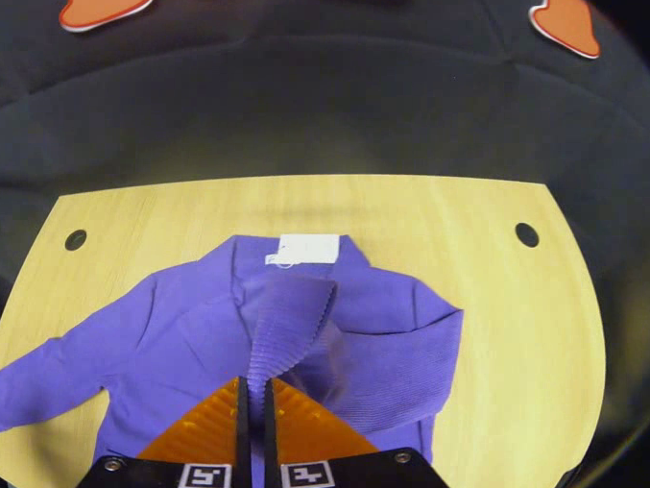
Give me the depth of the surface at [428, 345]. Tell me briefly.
It's about 355 millimeters away.
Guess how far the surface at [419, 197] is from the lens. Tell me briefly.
Approximately 538 millimeters.
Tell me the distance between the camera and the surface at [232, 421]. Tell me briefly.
Depth: 94 millimeters.
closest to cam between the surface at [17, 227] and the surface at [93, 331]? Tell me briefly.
It's the surface at [93, 331].
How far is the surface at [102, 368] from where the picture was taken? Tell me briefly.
312 millimeters.
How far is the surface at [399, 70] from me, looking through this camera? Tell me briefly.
316 millimeters or so.
